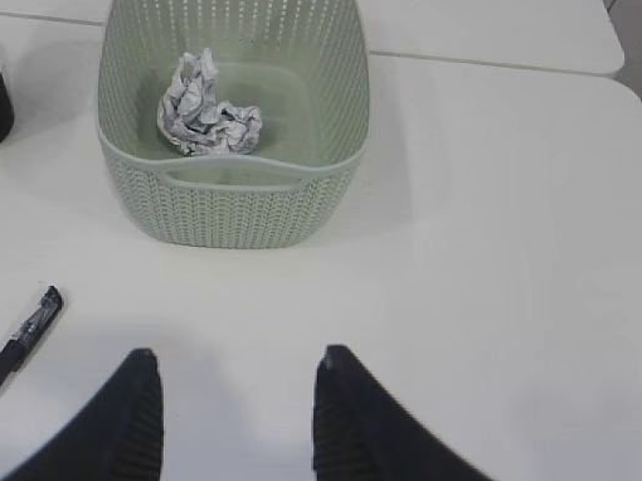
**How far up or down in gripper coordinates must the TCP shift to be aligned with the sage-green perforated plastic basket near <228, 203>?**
Down 48 millimetres

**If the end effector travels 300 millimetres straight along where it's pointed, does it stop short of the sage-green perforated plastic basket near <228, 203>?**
No

